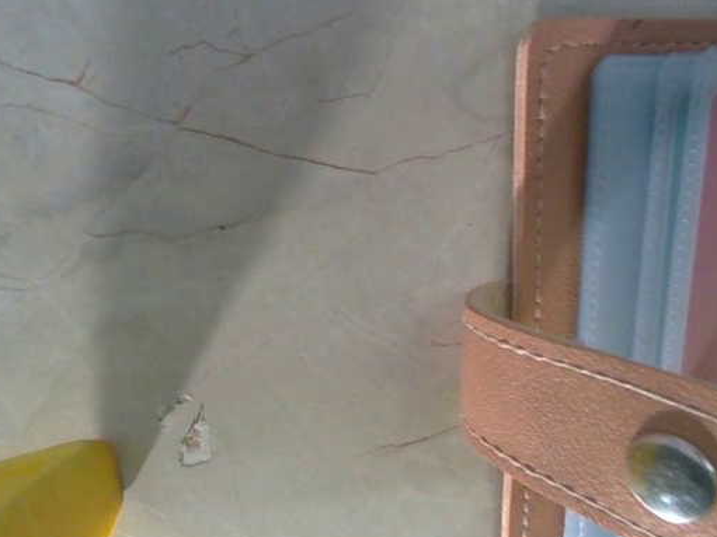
The scene depth at the snap strap seen at <568, 411> is three inches.
The point at <575, 63> is at a depth of three inches.
The range from the camera to the point at <706, 377> is four inches.
The estimated distance from the point at <223, 34> to the point at <706, 377> is four inches.
